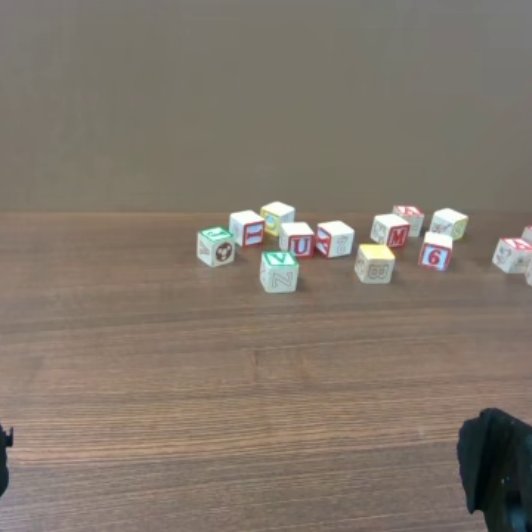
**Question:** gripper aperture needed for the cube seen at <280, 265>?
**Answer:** 3.6 centimetres

